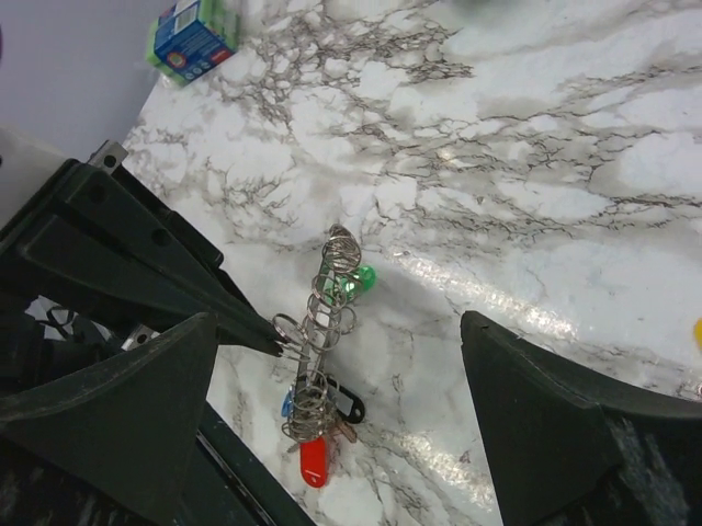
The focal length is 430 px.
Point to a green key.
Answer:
(362, 281)

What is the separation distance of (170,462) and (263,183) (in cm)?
39.1

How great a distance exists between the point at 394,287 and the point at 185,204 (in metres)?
0.328

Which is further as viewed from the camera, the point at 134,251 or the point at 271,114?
the point at 271,114

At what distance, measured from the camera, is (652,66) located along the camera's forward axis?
0.947 feet

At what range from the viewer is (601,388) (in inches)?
3.11

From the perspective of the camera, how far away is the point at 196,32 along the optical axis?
1.810 ft

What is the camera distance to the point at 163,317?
225 millimetres

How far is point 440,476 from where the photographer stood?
0.930ft

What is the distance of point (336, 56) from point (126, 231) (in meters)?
0.357

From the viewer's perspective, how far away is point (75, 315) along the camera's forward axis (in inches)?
23.21

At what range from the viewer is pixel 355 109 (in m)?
0.430

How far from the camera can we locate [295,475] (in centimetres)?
34.2

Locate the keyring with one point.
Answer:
[327,296]

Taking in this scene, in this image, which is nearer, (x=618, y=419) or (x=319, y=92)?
(x=618, y=419)

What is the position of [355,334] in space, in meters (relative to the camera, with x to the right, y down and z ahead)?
(0.002, 0.057, 0.351)

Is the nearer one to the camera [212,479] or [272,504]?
[272,504]

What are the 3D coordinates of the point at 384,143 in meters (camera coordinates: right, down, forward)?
(0.028, -0.113, 0.397)

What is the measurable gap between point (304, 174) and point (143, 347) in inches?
13.79
